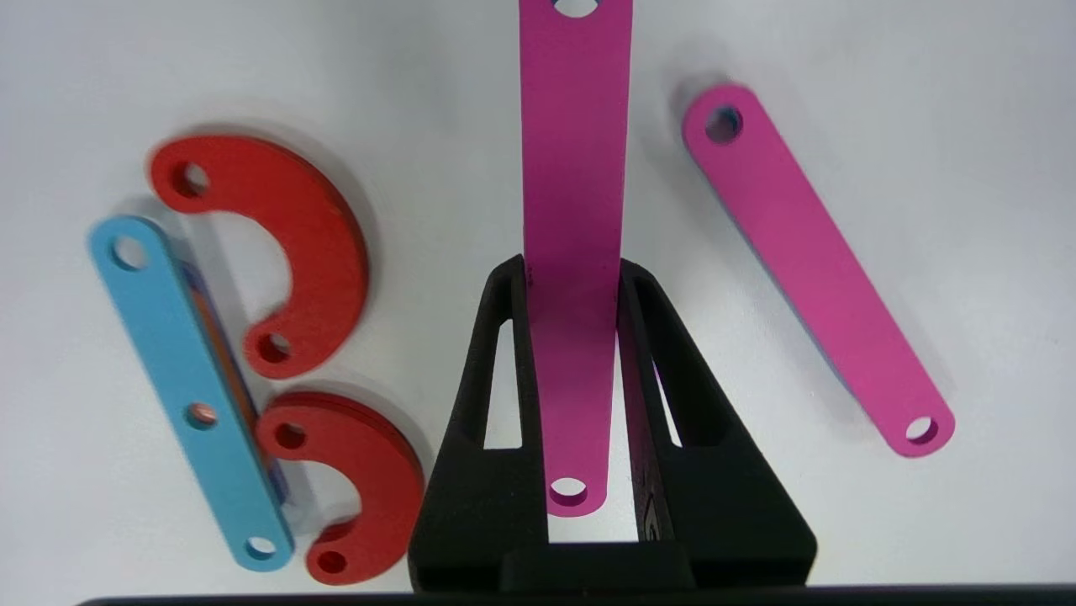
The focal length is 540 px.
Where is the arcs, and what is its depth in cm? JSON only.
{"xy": [325, 249], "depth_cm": 14.6}
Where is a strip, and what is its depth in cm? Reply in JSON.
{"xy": [576, 169], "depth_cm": 10.6}
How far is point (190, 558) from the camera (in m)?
0.192
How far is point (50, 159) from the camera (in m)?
0.146
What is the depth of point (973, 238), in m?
0.153
